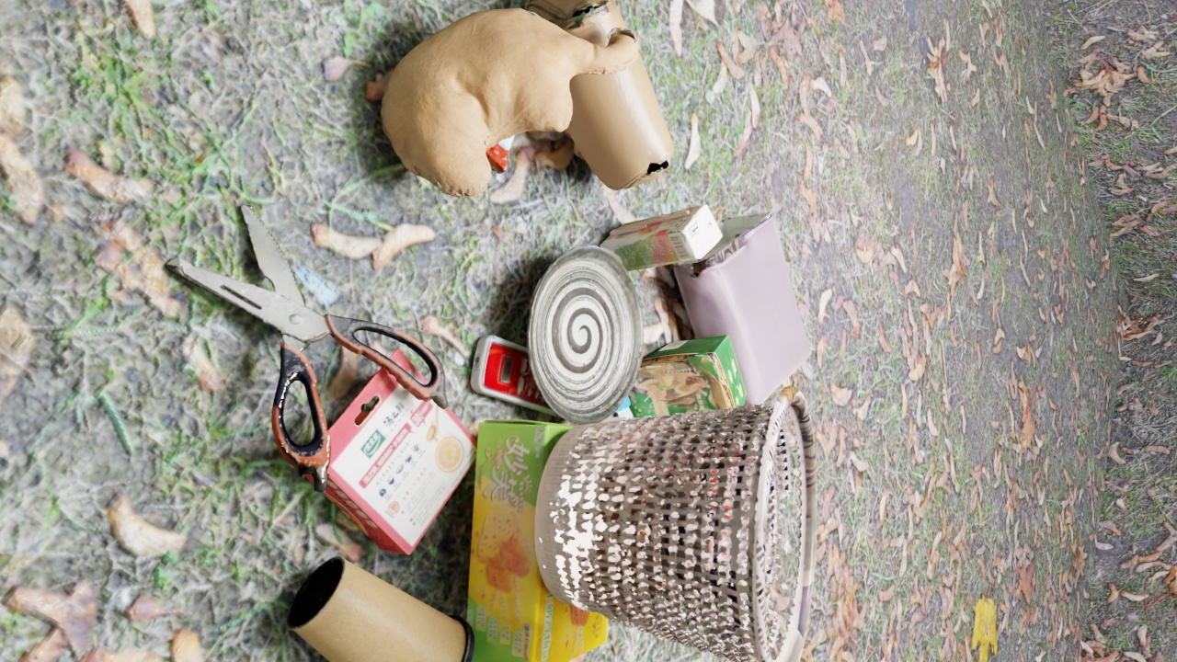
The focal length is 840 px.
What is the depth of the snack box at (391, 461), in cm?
68.6
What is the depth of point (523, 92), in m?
0.669
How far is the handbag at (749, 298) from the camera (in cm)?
102.5
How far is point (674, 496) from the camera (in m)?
0.785
